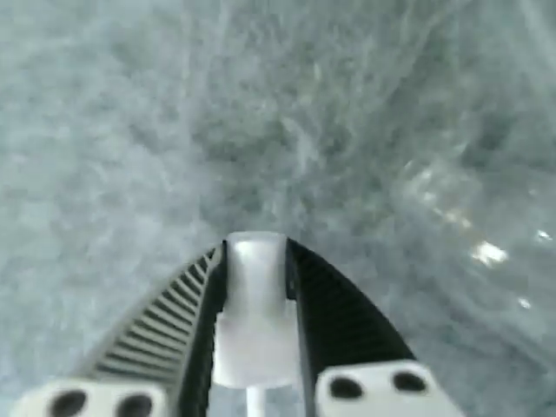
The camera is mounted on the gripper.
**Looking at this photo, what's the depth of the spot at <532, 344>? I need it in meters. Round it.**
0.14 m

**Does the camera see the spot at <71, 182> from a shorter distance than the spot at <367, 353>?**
Nope

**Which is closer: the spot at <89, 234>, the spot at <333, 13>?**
The spot at <333, 13>

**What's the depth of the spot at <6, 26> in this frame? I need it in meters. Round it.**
0.14 m

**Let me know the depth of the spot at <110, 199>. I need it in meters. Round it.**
0.14 m

